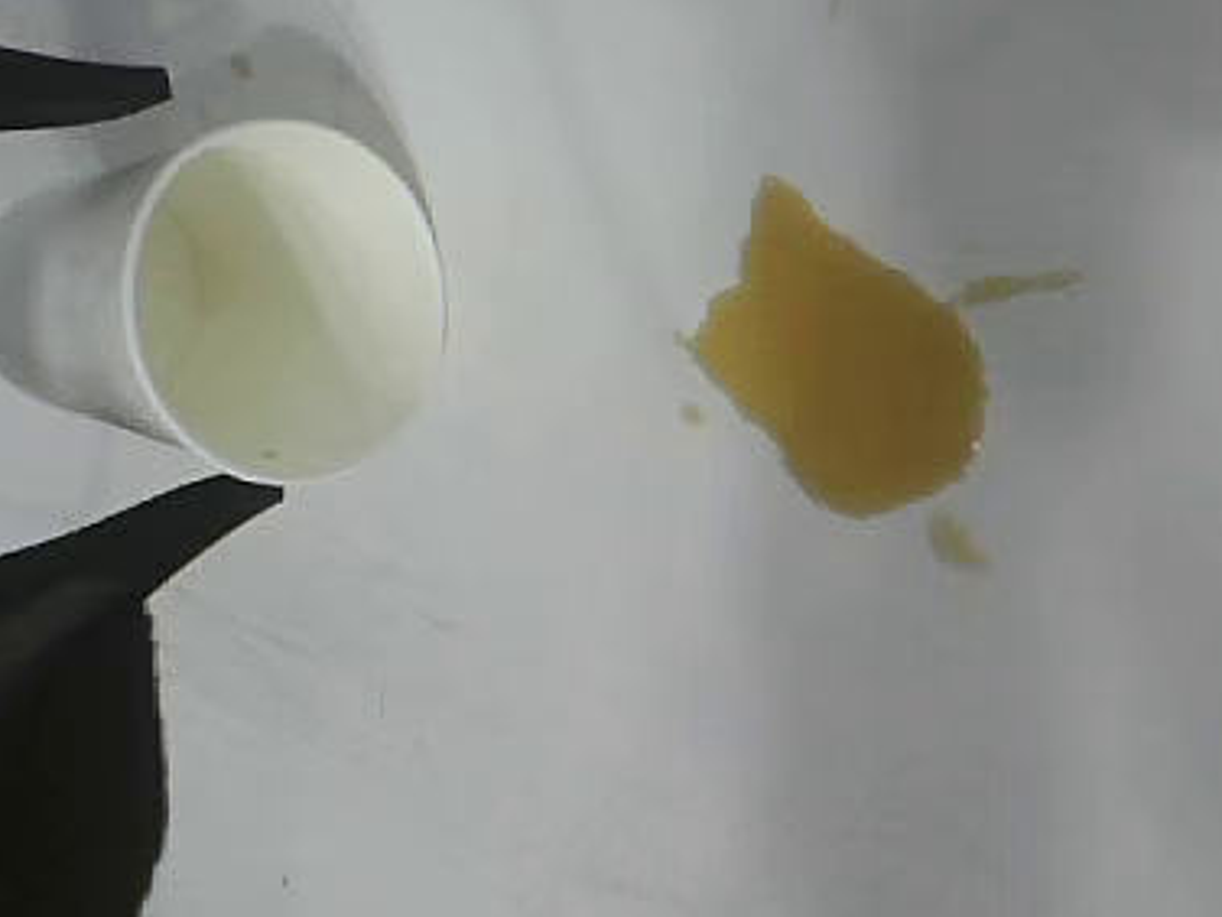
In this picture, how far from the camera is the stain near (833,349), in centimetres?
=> 29.0cm
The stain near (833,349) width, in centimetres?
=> 5.2cm
